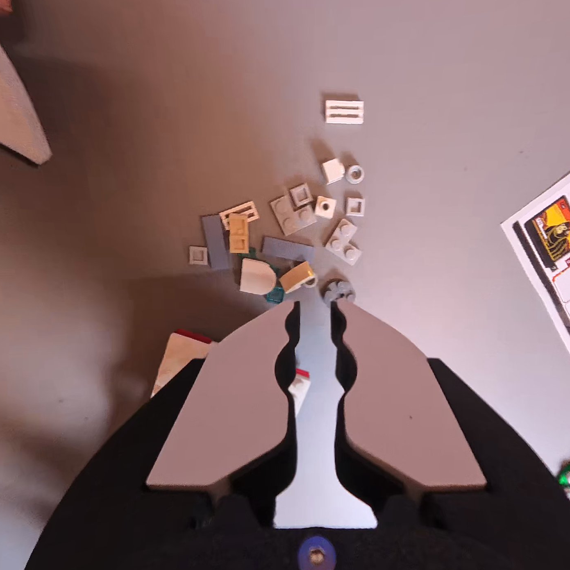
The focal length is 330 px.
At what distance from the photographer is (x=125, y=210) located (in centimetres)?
16.0

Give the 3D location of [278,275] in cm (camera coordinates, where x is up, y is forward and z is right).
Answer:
(0.3, 16.3, -0.2)

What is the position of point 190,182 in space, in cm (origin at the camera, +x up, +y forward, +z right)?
(4.4, 15.9, -4.1)

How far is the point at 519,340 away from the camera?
0.545 ft

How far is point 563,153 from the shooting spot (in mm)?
155

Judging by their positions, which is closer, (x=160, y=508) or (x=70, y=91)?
(x=160, y=508)

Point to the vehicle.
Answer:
[179, 357]

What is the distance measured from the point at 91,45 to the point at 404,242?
0.502 feet

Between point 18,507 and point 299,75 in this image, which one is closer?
point 299,75

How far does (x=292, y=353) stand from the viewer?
10.0cm

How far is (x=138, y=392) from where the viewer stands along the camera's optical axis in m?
0.171

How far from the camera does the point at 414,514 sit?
0.168ft

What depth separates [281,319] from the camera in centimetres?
11.3

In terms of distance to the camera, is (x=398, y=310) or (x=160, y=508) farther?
(x=398, y=310)

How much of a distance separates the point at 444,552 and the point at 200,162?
0.522 feet

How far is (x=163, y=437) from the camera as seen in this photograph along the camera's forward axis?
7.1 centimetres

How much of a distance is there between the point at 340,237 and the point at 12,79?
0.385 ft

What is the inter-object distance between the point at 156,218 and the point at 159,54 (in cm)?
6.4
